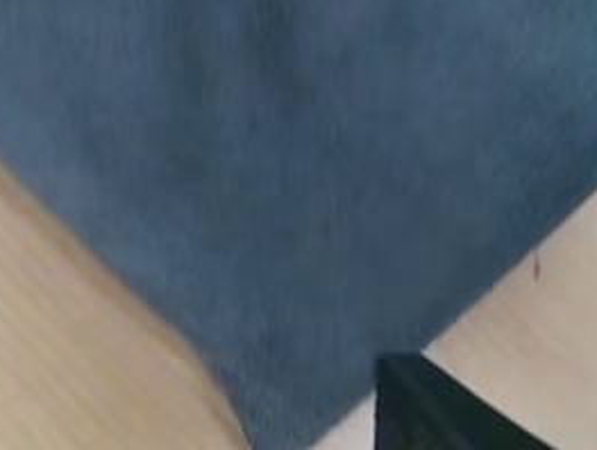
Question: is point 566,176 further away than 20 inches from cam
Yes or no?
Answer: no

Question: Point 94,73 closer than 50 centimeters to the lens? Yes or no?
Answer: yes

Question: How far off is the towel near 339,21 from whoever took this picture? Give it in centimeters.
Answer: 23.3 centimeters

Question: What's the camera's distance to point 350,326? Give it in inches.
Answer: 8.6 inches

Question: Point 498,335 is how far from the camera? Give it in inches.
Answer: 9.5 inches

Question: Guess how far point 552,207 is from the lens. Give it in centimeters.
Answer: 23.2 centimeters

